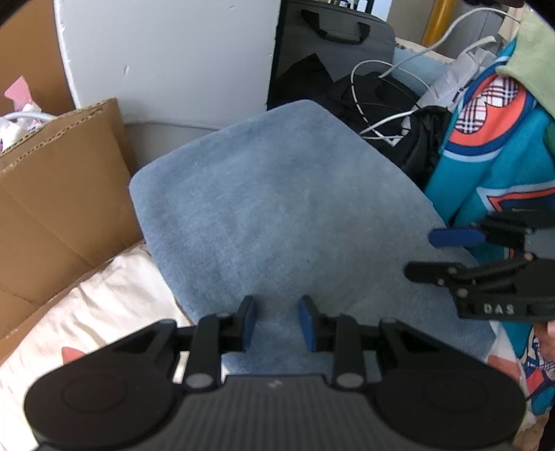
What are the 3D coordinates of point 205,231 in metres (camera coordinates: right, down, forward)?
(-0.045, -0.008, 0.152)

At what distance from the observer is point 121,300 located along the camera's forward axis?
0.228 meters

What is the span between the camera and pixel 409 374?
56 mm

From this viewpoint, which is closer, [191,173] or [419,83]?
[191,173]

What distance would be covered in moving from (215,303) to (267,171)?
0.101 m

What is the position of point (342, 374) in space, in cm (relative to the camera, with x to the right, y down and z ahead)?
(1.6, 3.4, 6.1)

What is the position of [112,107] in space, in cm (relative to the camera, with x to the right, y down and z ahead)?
(-13.1, -10.7, 14.9)

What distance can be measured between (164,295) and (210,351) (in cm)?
19.4

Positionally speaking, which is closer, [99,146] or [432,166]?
[99,146]

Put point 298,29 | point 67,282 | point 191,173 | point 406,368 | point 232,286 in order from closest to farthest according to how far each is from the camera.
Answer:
point 406,368 < point 232,286 < point 191,173 < point 67,282 < point 298,29

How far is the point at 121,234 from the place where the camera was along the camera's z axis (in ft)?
0.819

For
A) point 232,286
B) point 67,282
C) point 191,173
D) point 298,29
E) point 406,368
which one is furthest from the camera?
point 298,29

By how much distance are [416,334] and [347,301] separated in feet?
0.252

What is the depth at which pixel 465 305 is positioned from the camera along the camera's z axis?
136 millimetres

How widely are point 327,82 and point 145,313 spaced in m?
0.475

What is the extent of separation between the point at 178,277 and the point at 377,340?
4.22 inches

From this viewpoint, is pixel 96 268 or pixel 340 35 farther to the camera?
pixel 340 35

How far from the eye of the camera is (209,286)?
0.137 m

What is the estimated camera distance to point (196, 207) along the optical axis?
159mm

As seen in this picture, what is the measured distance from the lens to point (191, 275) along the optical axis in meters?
0.138

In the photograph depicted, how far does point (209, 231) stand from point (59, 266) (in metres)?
0.208

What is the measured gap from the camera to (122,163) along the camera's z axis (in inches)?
7.10

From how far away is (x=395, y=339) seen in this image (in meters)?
0.074
